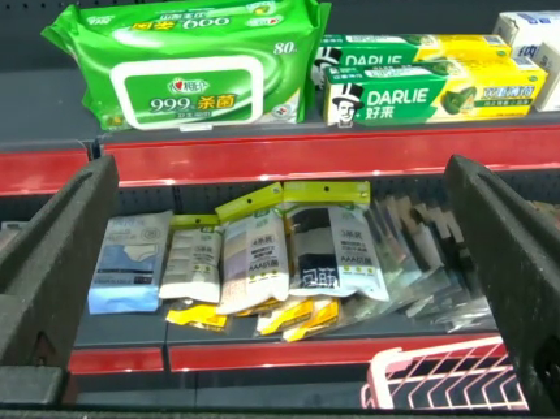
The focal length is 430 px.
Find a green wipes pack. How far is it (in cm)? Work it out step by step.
Location: (197, 63)
Opposite edges: (82, 72), (314, 53)
Size in the image = √((314 − 82)² + (72 − 53)²) = 233 px
True size ≈ 18.0 cm
Depth = focal length × true size / size in the image = 430 × 18.0 / 233 = 33.2 cm
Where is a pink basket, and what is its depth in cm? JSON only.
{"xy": [457, 378], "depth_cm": 81.1}
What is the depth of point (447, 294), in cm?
79.2
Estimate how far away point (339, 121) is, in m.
0.394
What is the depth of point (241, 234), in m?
0.770
